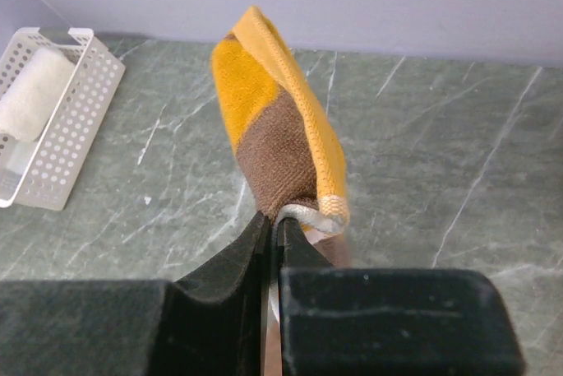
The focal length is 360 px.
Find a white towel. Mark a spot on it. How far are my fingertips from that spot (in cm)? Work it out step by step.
Where the fingertips would meet: pixel (276, 221), depth ≈ 14.9 cm
White towel: pixel (29, 100), depth ≈ 59.5 cm
Ahead = object depth - fingertip depth = 59.5 - 14.9 = 44.6 cm
Right of the fingertips ≈ -43.5 cm
Down from the fingertips ≈ -14.7 cm
Distance = √(ahead² + right² + down²) = √(44.6² + (-43.5)² + (-14.7)²) = 64.0 cm
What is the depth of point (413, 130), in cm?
42.0
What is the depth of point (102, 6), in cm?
60.2
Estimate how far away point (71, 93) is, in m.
0.538
